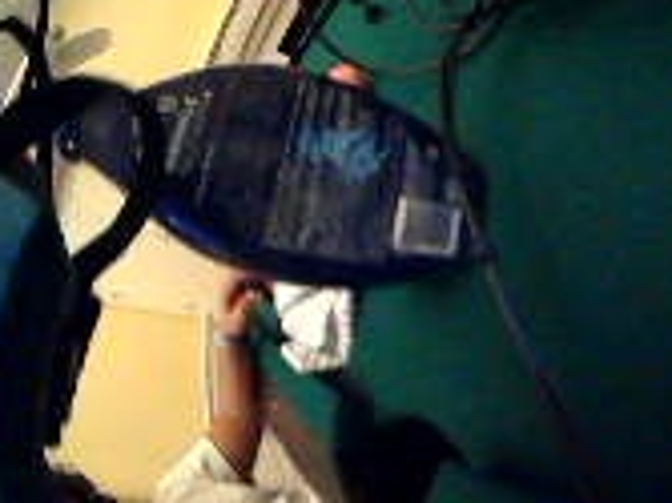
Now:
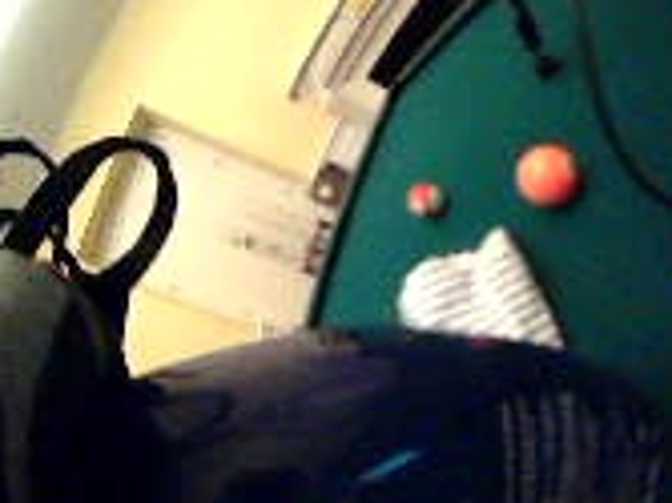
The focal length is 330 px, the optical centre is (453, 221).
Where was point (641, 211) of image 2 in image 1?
[393, 87]
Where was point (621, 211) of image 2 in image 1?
[384, 92]
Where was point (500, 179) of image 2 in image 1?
hidden
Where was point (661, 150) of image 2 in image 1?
[409, 43]
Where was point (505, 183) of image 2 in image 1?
hidden
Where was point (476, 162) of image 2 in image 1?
hidden
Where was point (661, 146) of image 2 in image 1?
[410, 40]
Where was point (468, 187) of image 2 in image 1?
hidden
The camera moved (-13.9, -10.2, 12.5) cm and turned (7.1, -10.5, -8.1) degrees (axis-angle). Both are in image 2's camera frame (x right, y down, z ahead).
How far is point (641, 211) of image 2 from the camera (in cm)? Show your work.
Same point in image 1: (393, 87)
Lens distortion: too large to triangulate
Depth by eye ≈ 24.4 cm
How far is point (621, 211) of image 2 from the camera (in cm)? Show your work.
Same point in image 1: (384, 92)
Lens distortion: too large to triangulate
Depth by eye ≈ 26.2 cm
